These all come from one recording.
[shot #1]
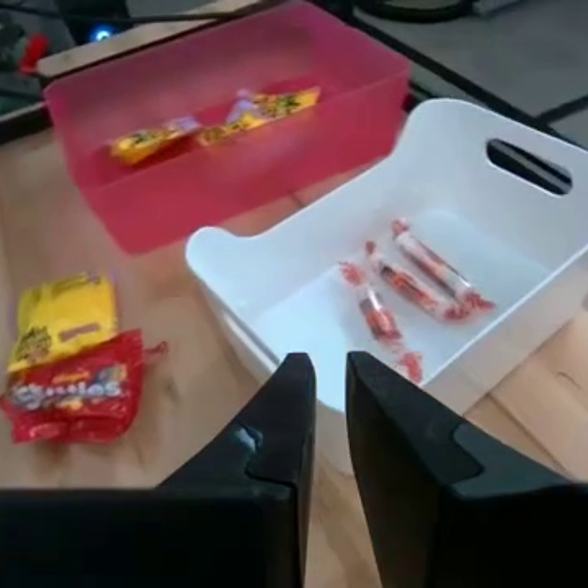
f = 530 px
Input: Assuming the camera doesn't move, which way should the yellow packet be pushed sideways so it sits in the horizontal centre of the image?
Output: right
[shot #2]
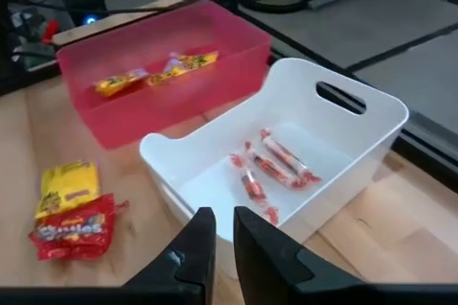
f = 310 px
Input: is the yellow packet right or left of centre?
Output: left
